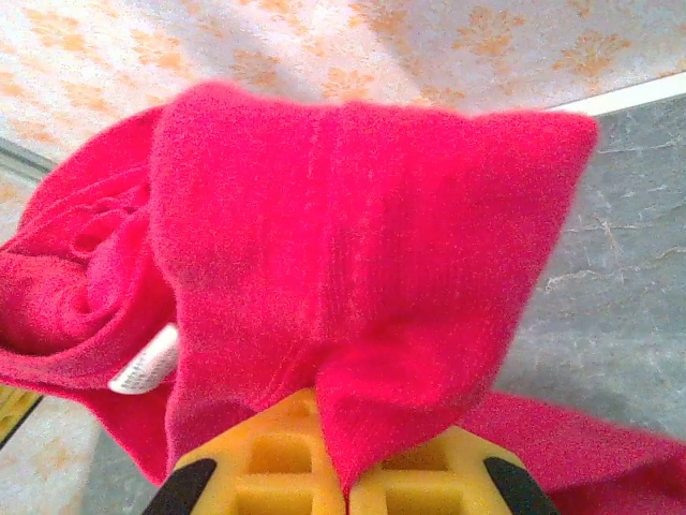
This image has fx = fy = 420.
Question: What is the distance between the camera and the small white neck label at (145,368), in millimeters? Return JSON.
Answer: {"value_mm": 117}

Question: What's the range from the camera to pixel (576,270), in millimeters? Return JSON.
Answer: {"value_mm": 344}

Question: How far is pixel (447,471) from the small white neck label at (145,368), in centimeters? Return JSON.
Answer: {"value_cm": 9.0}

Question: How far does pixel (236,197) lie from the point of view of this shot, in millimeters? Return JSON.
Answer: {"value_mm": 62}

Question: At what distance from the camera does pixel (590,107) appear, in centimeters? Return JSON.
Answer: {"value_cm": 39.0}

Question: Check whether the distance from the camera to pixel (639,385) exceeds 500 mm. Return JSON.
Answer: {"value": false}

